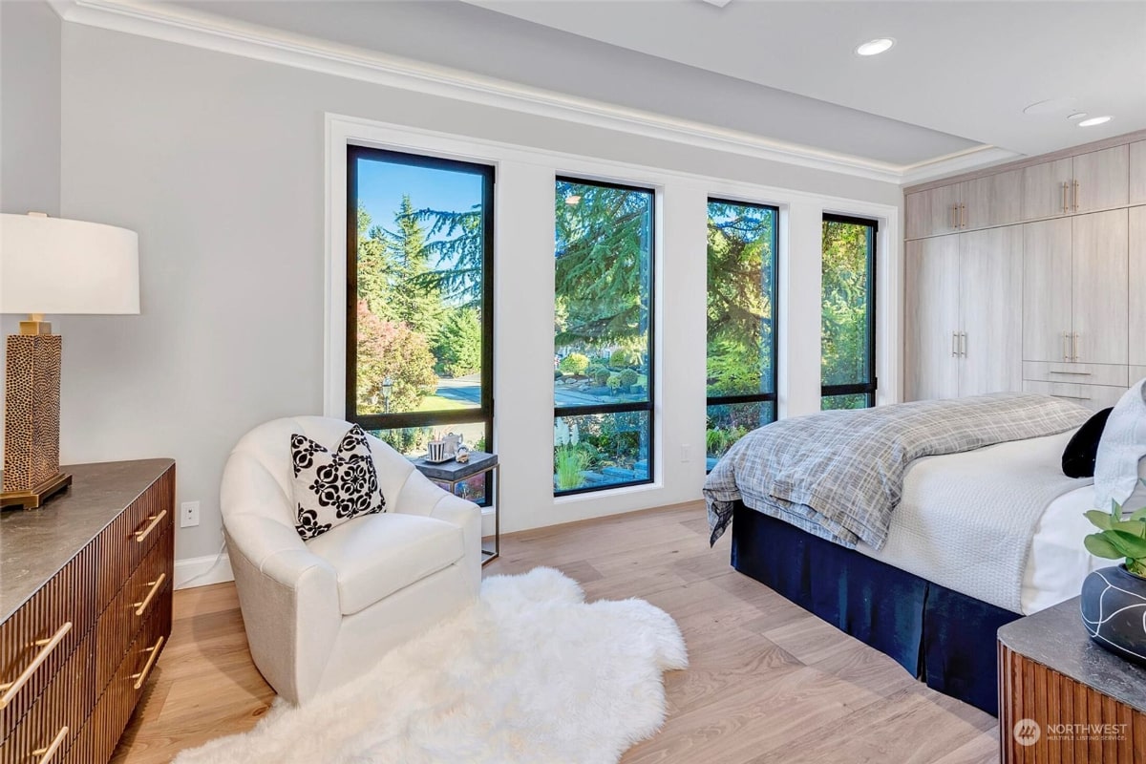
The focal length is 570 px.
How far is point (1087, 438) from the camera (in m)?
1.85
